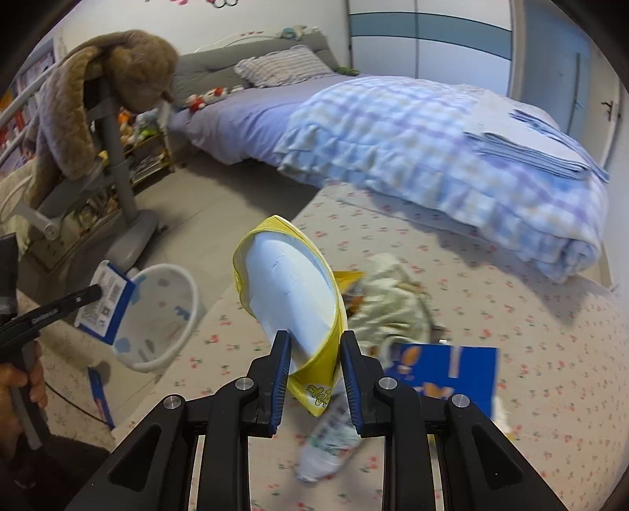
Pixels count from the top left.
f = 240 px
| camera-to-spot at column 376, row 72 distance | 1602 mm |
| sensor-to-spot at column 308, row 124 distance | 430 mm |
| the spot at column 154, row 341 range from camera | 409 mm |
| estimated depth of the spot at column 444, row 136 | 293 mm |
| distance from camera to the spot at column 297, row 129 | 471 mm |
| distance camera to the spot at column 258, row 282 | 134 mm |
